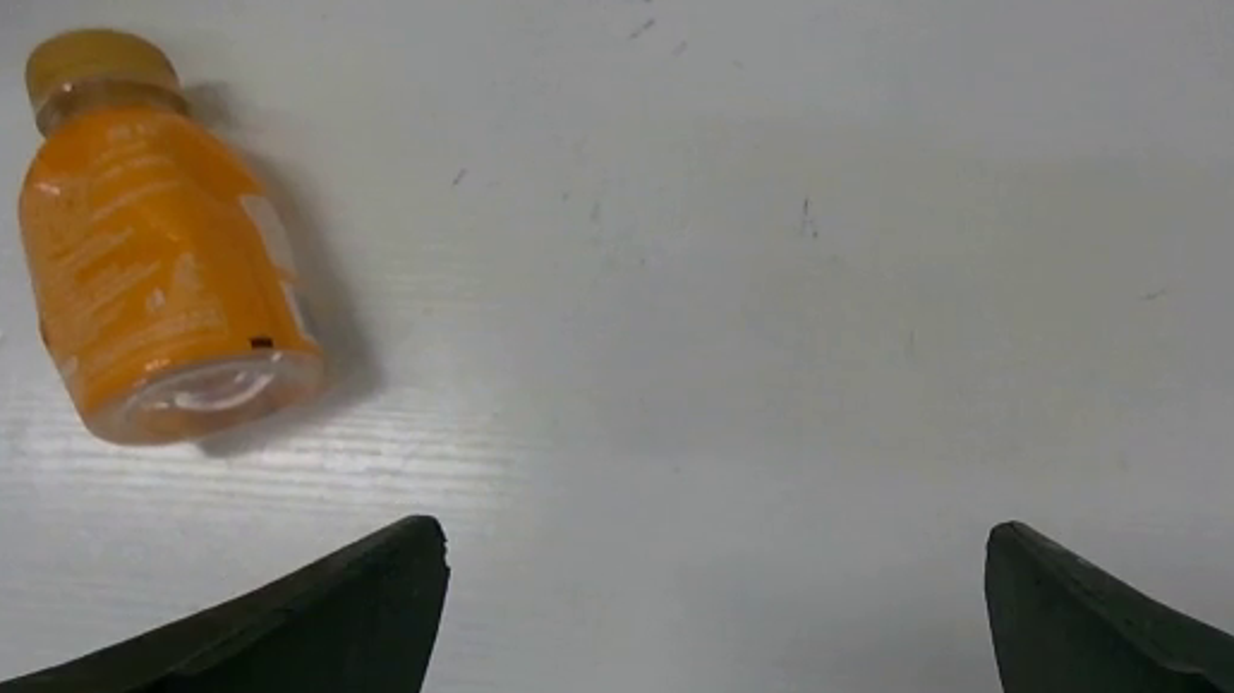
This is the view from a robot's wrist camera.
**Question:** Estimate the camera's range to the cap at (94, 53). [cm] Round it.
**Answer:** approx. 27 centimetres

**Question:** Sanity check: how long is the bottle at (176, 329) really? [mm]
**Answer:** approx. 122 millimetres

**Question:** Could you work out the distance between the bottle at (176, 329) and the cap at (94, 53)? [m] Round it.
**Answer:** approx. 0.10 metres

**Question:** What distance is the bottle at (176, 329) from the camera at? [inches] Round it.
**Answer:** approx. 10 inches

